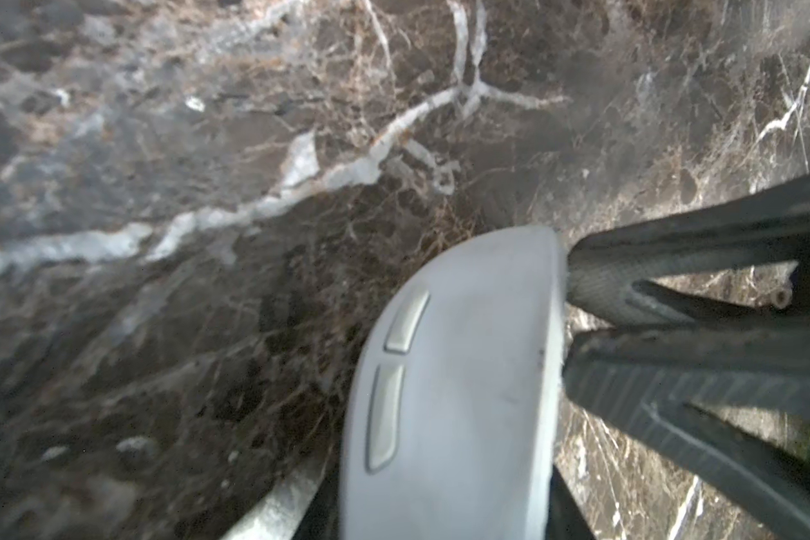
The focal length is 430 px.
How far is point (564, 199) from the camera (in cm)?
14.7
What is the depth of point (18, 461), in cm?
7.3
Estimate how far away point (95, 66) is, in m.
0.076
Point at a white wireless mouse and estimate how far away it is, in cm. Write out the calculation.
Position in the image: (411, 459)
Edge pixels: (345, 421), (554, 441)
Size in pixels = sqrt((554 - 345)^2 + (441 - 421)^2) = 210 px
Physical size: about 3.5 cm
Depth = focal length * physical size / size in pixels = 430 * 3.5 / 210 = 7.2 cm
